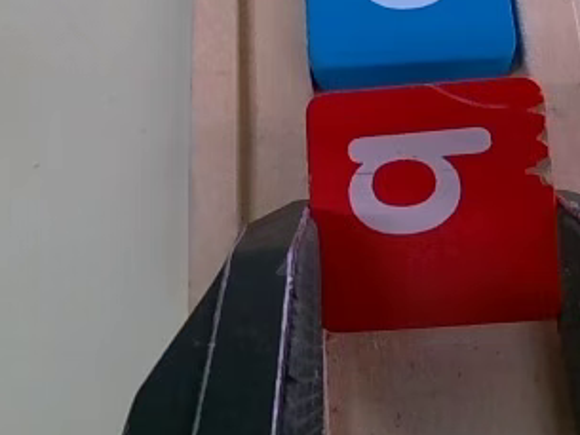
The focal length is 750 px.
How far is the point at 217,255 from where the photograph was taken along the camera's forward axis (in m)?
0.11

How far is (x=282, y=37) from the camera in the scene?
4.50 inches

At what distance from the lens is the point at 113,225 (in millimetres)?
115

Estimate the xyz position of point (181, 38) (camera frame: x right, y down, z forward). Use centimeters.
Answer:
(-1.7, -2.9, 12.2)

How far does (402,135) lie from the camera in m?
0.10

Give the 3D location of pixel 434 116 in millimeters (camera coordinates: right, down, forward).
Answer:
(19, -13, 94)

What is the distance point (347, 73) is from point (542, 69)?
29mm

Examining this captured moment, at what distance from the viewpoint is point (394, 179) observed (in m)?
0.09

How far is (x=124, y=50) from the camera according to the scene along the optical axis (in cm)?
12.3

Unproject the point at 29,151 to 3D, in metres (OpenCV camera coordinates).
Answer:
(-0.041, -0.011, 0.122)

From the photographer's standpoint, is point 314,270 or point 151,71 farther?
point 151,71

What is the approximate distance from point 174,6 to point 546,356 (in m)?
0.08

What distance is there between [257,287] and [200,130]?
4.5 centimetres

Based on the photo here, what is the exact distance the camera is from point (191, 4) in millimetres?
124

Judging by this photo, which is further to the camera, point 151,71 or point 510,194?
point 151,71

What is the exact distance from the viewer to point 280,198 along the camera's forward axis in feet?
0.35

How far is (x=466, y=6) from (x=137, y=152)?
5.5 centimetres

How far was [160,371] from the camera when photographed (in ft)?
0.22

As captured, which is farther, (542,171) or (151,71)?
(151,71)

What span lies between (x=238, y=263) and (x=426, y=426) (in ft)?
0.12

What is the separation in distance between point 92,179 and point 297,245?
47 millimetres
